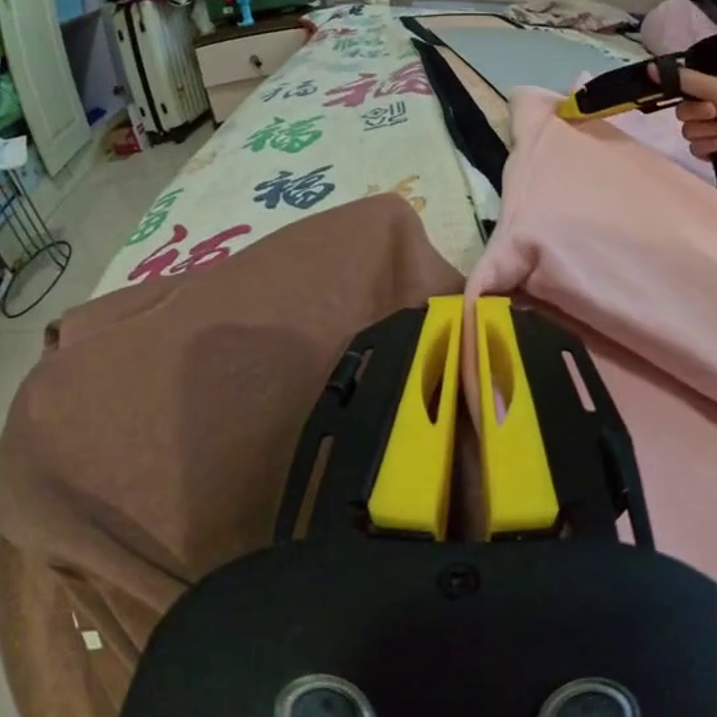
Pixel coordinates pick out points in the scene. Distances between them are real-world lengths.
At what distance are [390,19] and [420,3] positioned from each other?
68.6 cm

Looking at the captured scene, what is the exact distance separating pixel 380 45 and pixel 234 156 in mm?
828

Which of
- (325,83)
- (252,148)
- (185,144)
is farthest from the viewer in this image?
(185,144)

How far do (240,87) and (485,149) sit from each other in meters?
2.032

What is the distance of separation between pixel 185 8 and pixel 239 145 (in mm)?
2326

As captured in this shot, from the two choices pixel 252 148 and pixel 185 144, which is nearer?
pixel 252 148

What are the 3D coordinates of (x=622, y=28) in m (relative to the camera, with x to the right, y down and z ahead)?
(1.406, -1.898, 1.171)

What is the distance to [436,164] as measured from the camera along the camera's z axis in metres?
0.389

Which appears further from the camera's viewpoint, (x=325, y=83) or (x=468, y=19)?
(x=468, y=19)

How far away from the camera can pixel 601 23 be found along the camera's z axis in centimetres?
115.7

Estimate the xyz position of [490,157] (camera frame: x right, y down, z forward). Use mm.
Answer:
(153, -245, 388)

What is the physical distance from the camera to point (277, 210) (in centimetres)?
40.1

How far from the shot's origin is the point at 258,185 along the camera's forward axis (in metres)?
0.449

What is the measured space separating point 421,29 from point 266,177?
53.32 inches

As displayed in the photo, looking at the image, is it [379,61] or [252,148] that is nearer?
[252,148]

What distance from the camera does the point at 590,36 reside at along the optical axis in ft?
3.653

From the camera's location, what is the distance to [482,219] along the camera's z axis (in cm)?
32.1

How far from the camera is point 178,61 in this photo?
73.04 inches

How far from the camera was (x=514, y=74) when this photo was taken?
0.637 m

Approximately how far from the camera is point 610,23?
1147 mm

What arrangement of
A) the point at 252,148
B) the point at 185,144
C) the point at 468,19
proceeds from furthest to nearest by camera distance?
the point at 185,144 → the point at 468,19 → the point at 252,148

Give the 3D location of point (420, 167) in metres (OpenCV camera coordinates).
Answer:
(0.065, -0.223, 0.393)

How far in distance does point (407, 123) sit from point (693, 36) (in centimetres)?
157.9
